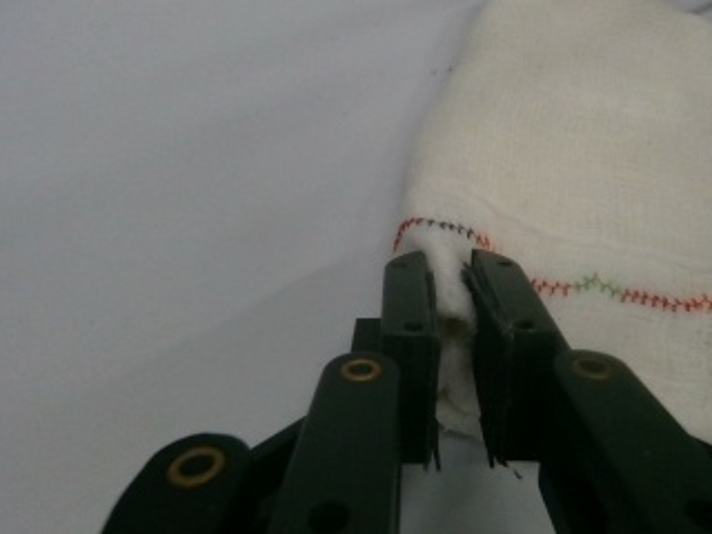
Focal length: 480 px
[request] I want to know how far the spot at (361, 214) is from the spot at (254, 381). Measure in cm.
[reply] 5.0
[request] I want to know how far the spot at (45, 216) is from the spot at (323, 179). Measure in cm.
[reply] 6.8
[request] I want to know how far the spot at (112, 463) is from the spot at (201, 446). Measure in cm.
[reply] 4.9
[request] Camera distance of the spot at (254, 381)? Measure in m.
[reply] 0.107
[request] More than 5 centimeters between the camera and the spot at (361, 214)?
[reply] yes
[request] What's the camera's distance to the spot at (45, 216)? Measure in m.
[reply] 0.124
